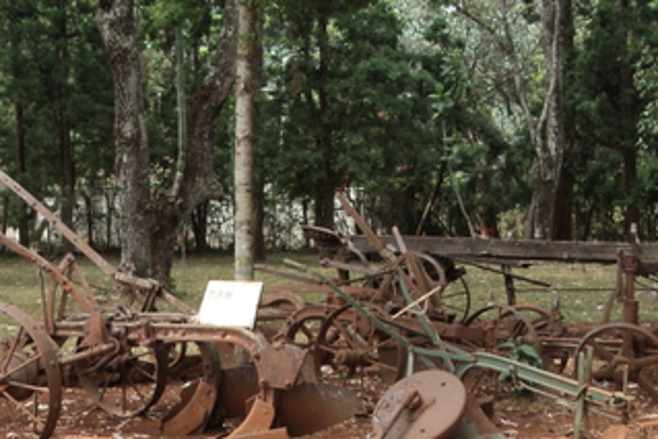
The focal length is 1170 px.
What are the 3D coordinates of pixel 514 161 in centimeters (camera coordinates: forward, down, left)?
(2456, -121, -376)

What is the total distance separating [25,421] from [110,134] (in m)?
17.2

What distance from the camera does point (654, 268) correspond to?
1102cm

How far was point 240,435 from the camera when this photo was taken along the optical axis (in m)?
6.57

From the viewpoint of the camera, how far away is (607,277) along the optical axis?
760 inches

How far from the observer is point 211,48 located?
23.2 meters

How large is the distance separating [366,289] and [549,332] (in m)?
1.43

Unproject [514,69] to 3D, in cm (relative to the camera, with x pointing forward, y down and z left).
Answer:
(2104, -267, -325)

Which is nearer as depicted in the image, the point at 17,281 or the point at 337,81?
the point at 17,281

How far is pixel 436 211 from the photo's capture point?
84.6ft

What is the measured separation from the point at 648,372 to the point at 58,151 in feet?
57.0

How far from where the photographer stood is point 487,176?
2439cm

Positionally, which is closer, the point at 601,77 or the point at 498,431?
the point at 498,431

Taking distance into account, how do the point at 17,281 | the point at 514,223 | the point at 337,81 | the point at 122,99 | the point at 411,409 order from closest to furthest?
the point at 411,409 < the point at 122,99 < the point at 17,281 < the point at 337,81 < the point at 514,223

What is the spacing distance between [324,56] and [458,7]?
3.55 meters

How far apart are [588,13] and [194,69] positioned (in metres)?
8.01

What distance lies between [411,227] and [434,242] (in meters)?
15.5

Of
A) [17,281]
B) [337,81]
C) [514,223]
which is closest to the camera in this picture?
[17,281]

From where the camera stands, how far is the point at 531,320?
9306 millimetres

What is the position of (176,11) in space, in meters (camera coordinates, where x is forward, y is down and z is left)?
(9.58, -1.73, 1.26)

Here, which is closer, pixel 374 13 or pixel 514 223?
pixel 374 13

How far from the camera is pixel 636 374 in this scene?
853 cm

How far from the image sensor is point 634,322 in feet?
31.9
